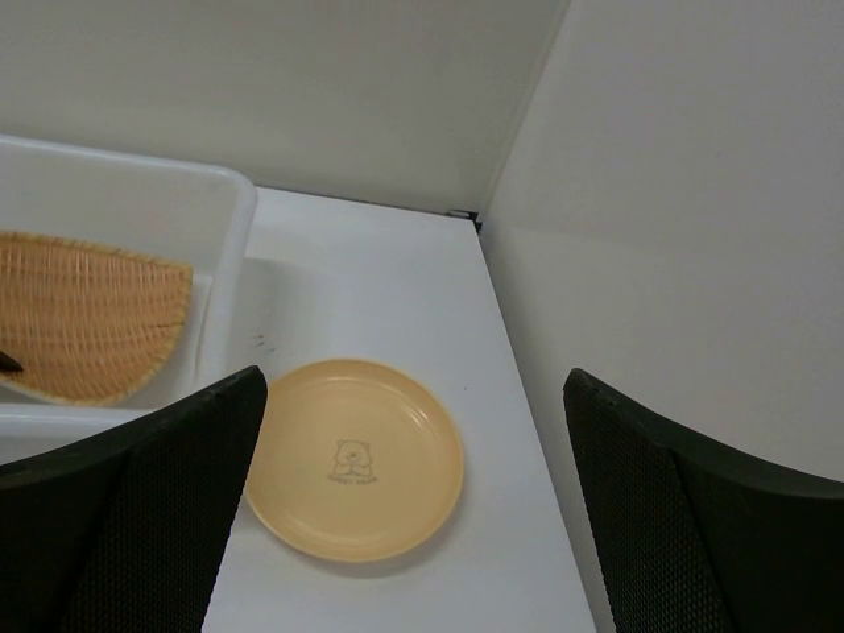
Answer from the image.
What forward advance puts the fingertips level with the tan plate seen at x=356, y=474? Give it in meters. Roughly 0.105 metres
Please estimate the fingertips' distance from the woven plate seen at x=92, y=315. Give it in meters. Roughly 0.431 metres
The tan plate seen at x=356, y=474, left or right of the fingertips, and how much? Give it in meters. Left by 0.063 metres
